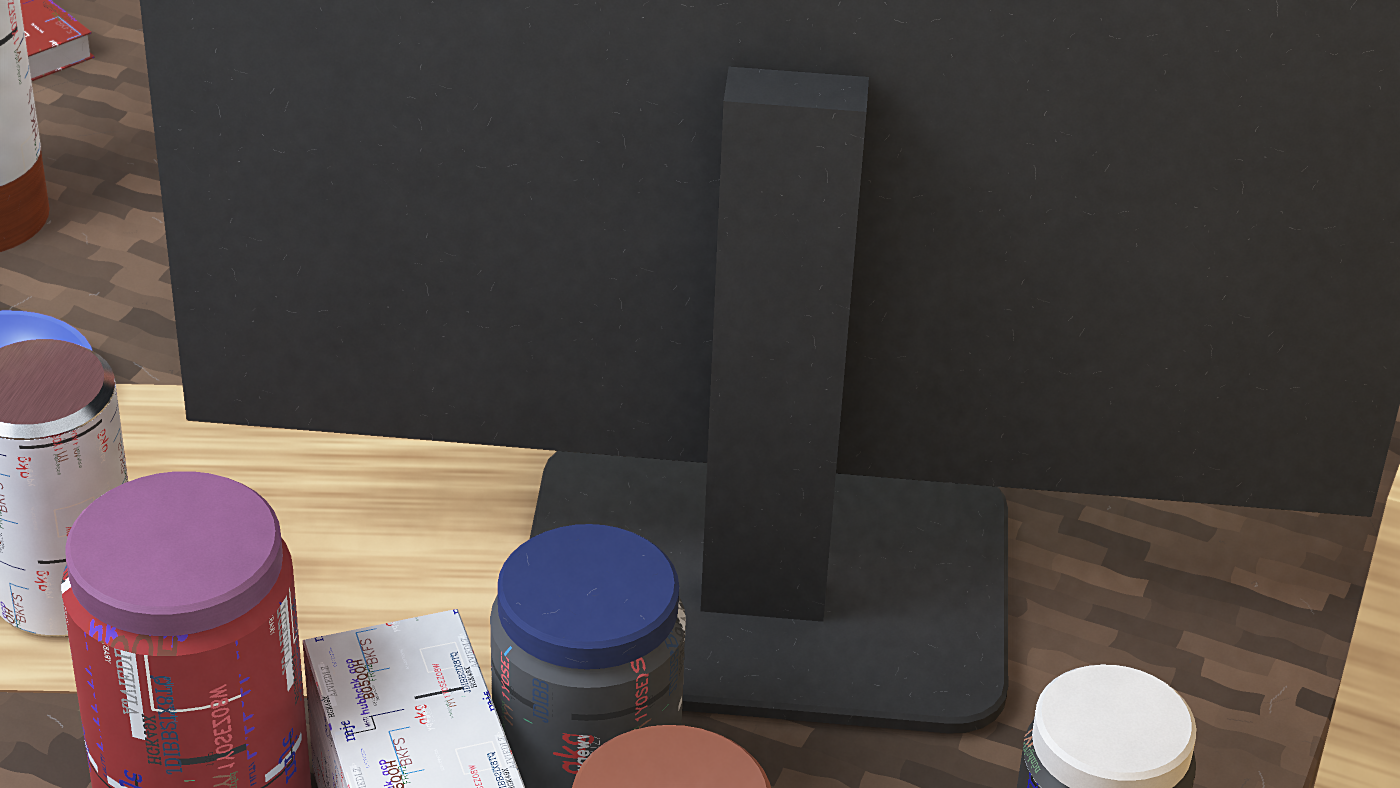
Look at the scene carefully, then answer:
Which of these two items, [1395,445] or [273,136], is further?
[1395,445]

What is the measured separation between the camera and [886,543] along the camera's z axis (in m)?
1.257

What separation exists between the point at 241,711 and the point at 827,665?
276mm

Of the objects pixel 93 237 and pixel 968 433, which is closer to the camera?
pixel 968 433

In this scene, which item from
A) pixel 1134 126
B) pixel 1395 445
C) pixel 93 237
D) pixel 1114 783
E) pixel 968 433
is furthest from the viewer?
pixel 93 237

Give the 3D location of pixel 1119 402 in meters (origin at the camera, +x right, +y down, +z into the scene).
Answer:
(0.178, 0.004, 1.157)

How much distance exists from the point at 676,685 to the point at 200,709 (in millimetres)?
189

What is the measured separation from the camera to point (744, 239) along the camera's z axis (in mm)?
1088

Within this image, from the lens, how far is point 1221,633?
1.234 metres

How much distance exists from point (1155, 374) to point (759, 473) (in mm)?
172

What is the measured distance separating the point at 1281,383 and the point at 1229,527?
16.3cm

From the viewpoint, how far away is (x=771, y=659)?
1196mm

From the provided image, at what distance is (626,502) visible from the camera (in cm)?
127.3

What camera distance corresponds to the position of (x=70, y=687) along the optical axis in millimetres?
1182

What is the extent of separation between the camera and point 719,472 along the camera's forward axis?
116.6 centimetres

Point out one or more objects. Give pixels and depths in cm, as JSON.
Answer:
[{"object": "monitor", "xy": [803, 281], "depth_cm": 109.8}, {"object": "jar", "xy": [185, 637], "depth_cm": 101.4}]

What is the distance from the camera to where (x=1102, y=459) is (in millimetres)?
1177

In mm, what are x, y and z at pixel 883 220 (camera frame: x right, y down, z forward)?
(75, -71, 1109)
